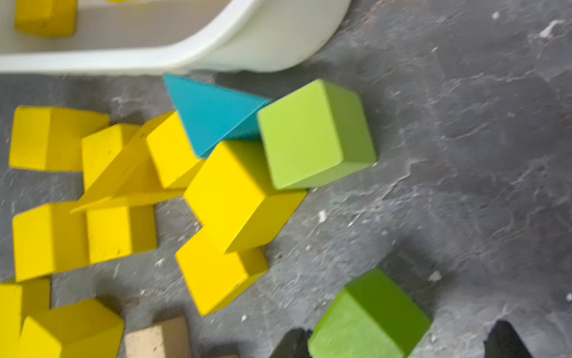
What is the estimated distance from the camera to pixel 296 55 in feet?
0.529

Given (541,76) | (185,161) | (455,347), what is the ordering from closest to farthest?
(541,76)
(455,347)
(185,161)

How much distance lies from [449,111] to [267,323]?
0.390 feet

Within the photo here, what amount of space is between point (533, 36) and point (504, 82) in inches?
0.73

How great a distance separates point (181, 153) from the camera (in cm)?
19.1

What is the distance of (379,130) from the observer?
164 mm

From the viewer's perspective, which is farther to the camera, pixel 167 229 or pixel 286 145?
pixel 167 229

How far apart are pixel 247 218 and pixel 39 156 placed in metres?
0.132

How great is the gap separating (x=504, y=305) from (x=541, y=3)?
103 millimetres

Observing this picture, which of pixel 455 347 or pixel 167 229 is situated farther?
pixel 167 229

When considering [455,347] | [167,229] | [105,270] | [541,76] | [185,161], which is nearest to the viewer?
[541,76]

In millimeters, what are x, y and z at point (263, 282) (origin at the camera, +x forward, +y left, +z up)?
(200, 8, -42)

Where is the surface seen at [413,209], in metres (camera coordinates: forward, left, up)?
(0.156, -0.050, -0.011)

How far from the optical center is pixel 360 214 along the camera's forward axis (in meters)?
0.170

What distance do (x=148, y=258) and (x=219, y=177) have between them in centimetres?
9.0

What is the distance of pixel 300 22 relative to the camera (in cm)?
14.2

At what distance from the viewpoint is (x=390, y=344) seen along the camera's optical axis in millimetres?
133

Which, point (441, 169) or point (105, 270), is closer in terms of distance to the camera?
point (441, 169)

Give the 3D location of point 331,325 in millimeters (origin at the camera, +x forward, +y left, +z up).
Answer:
(145, -16, -46)

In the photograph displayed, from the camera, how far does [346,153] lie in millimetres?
144

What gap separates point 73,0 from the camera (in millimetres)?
272

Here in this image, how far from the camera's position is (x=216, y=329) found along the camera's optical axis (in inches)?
8.49

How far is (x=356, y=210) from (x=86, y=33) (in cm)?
19.7
